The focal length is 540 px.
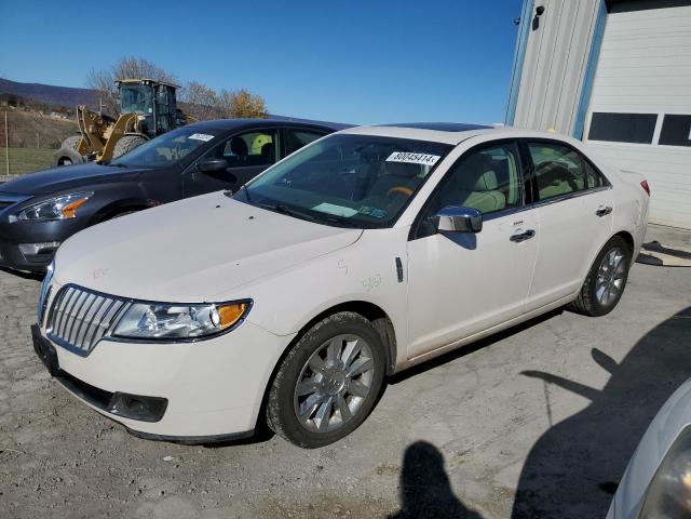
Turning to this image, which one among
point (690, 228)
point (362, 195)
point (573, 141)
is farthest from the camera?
point (690, 228)

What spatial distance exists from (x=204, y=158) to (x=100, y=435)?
10.7ft

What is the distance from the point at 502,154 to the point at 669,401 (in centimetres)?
236

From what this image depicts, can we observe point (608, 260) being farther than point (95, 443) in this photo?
Yes

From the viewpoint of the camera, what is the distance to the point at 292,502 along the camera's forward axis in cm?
243

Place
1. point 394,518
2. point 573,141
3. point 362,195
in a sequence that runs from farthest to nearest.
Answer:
point 573,141 → point 362,195 → point 394,518

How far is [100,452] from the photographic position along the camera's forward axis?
8.93ft

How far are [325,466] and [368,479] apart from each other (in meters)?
0.23

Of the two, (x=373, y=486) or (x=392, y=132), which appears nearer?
(x=373, y=486)

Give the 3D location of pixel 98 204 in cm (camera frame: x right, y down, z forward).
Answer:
(-220, -49, 477)

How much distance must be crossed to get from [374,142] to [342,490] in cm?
230

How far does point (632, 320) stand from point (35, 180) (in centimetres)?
568

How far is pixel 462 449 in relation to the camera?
283cm

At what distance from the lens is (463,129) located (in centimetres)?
383

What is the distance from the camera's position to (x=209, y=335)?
2.32 metres

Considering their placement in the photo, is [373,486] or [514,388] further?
[514,388]

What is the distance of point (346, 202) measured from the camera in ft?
10.9

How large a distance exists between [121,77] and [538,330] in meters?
42.8

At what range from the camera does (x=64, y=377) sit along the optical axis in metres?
2.62

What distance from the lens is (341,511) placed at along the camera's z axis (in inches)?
93.5

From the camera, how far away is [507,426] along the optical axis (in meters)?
3.06

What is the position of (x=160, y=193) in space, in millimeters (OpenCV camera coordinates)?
(-1778, -638, 5141)

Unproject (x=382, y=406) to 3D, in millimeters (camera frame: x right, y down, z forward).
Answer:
(224, 881, 3225)
